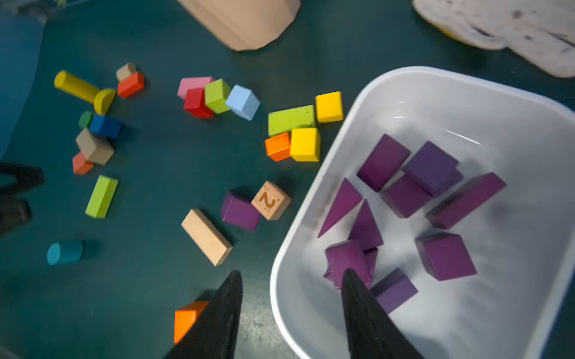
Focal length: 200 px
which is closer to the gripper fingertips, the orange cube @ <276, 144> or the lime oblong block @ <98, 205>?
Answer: The orange cube
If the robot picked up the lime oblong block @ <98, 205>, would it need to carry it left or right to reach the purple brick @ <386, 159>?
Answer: Right
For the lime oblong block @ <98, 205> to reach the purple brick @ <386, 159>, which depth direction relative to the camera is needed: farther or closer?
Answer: Closer
